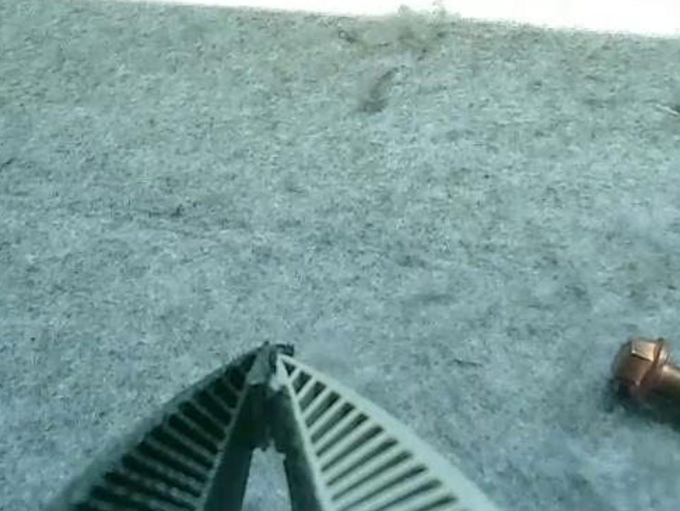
If I'm looking through this camera, how far away is the spot at x=602, y=193? Reply in plain English.

Maybe 0.237 m.

camera to the spot at x=377, y=332 distance pls
Reply in plain English.

Somewhere near 0.215 m.

what is distance of the spot at x=462, y=374 to the camera
Reply in plain English.

0.204 m from the camera.

Camera-to-spot at x=18, y=392 range? Reply in plain English.

Approximately 0.215 m.

